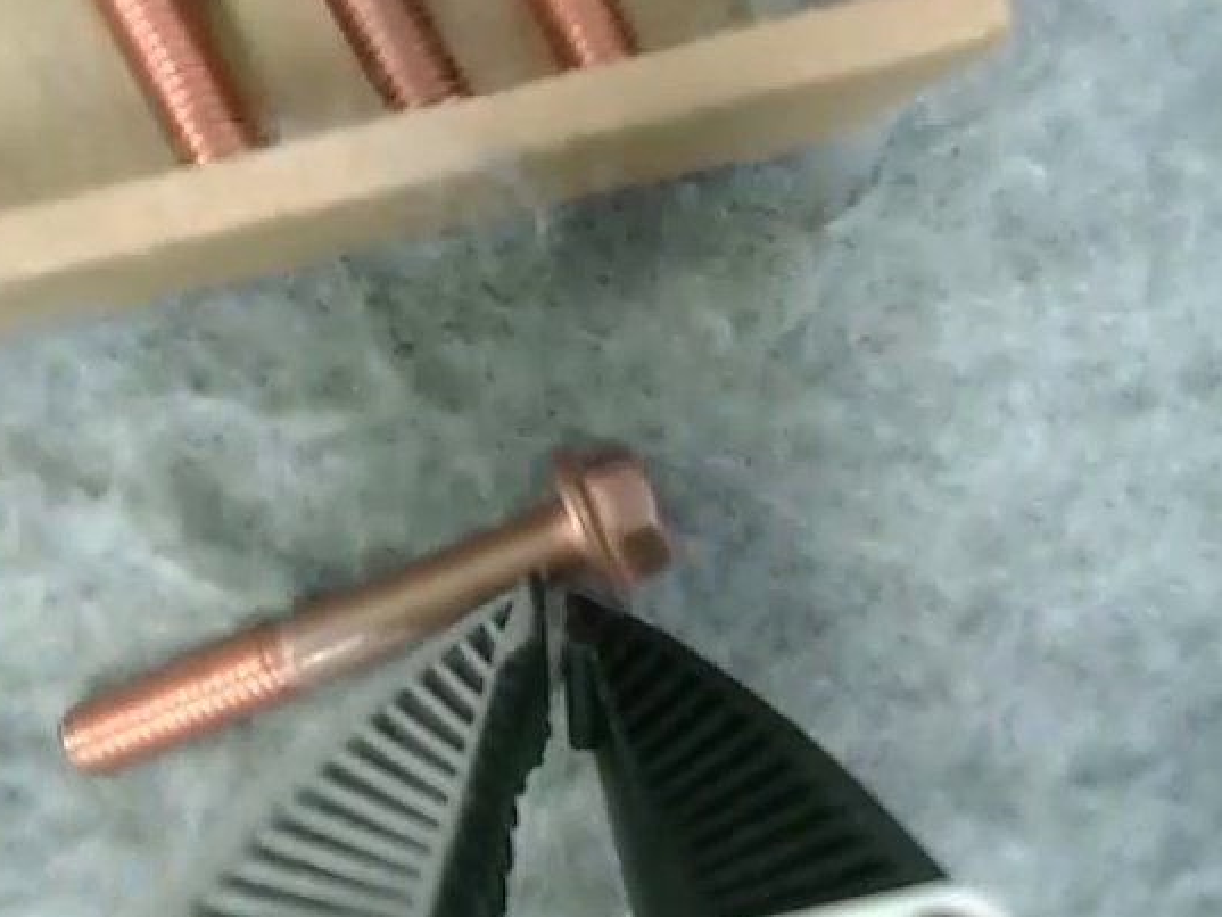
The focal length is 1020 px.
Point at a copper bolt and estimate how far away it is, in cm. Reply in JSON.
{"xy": [367, 624], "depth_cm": 12.0}
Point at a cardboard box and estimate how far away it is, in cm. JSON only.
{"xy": [504, 153], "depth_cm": 9.1}
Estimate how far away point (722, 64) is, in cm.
9.0
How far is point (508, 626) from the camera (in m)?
0.11
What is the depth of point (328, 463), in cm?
12.2
